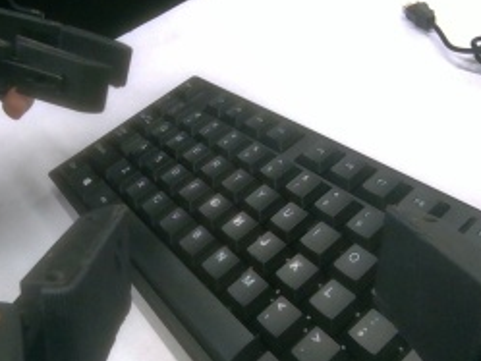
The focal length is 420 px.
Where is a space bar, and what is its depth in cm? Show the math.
Position in the image: (226, 338)
Edges: (172, 312), (202, 284)
Size in pixels = sqrt((202 - 172)**2 + (312 - 284)**2) = 41 px
Actual size ~ 1.7 cm
Distance = focal length * actual size / size in pixels = 420 * 1.7 / 41 = 17.4 cm
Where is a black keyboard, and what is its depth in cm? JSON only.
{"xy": [257, 199], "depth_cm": 20.6}
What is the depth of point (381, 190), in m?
0.189
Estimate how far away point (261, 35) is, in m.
0.372
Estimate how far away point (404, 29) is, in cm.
32.2
